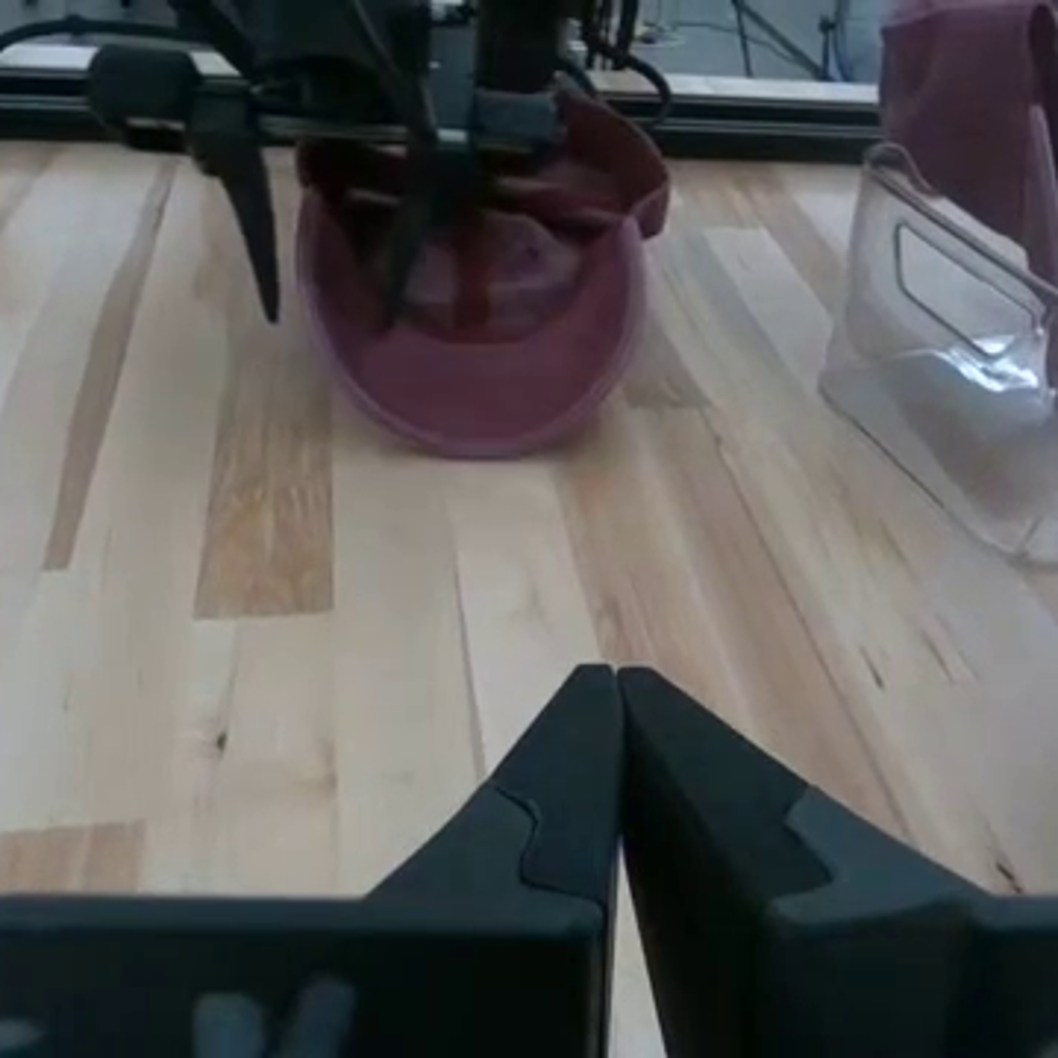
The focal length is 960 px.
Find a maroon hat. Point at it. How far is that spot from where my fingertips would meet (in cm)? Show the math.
Where the fingertips would meet: at (615, 695), depth ~ 10.9 cm
Maroon hat: at (492, 368), depth ~ 41.1 cm
Ahead = object depth - fingertip depth = 41.1 - 10.9 = 30.2 cm
Right of the fingertips ~ -2.4 cm
Down from the fingertips ~ -8.9 cm
Total distance = sqrt(ahead**2 + right**2 + down**2) = sqrt(30.2**2 + (-2.4)**2 + (-8.9)**2) = 31.6 cm
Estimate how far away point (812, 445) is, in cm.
42.2
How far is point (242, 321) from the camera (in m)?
0.452
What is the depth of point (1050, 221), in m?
0.388
